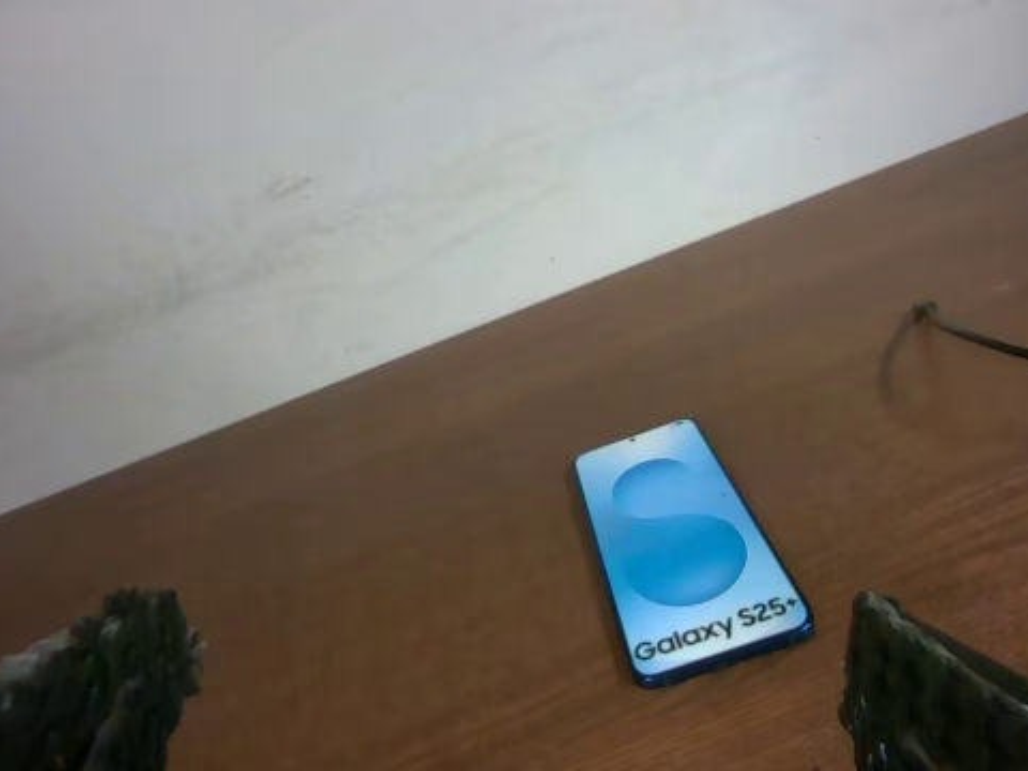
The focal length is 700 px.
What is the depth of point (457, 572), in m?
0.369
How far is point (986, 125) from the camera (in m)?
0.655
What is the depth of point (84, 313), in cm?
55.8
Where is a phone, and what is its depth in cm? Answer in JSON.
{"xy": [712, 609], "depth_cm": 29.0}
